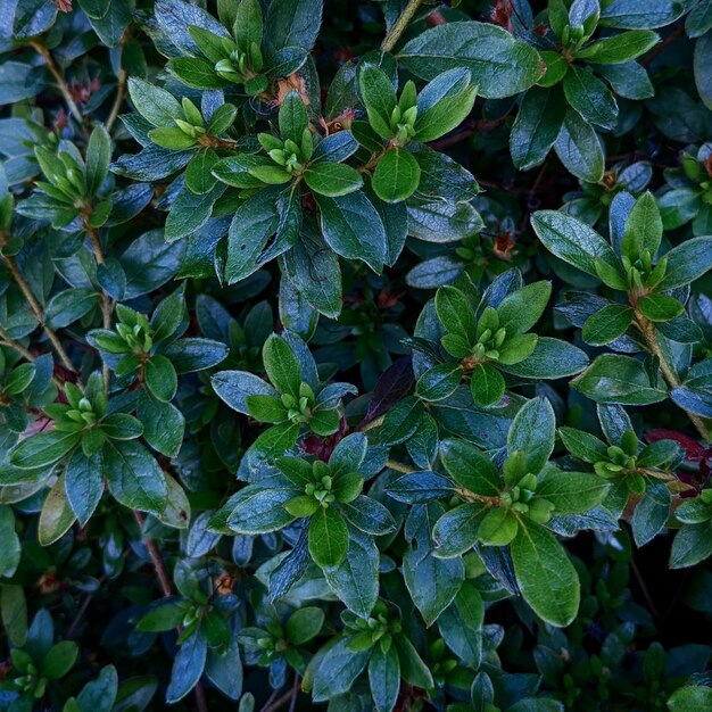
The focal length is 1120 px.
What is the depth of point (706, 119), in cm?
36.7
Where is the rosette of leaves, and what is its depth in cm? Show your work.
Position in the image: (512, 507)
Endpoints: (460, 441), (578, 605)
Span in the image = sqrt((578 - 460)^2 + (605 - 441)^2) = 202 px
True span: about 5.0 cm
Distance = focal length * true span / span in the image = 1120 * 5.0 / 202 = 27.7 cm
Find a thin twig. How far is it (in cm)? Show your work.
Position in the image: (102, 297)
Endpoints: (84, 215), (107, 390)
Span in the image = sqrt((107 - 84)^2 + (390 - 215)^2) = 177 px
True span: about 5.4 cm
Distance = focal length * true span / span in the image = 1120 * 5.4 / 177 = 34.2 cm
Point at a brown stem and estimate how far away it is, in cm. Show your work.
Position in the image: (165, 592)
Endpoints: (135, 510), (206, 710)
Span in the image = sqrt((206 - 135)^2 + (710 - 510)^2) = 212 px
True span: about 7.0 cm
Distance = focal length * true span / span in the image = 1120 * 7.0 / 212 = 37.0 cm
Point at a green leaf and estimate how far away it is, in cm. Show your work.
Position in the image: (475, 56)
Endpoints: (406, 43), (544, 69)
Span in the image = sqrt((544 - 406)^2 + (69 - 43)^2) = 140 px
True span: about 3.8 cm
Distance = focal length * true span / span in the image = 1120 * 3.8 / 140 = 30.4 cm
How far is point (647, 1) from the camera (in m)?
0.319
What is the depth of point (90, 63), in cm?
39.7
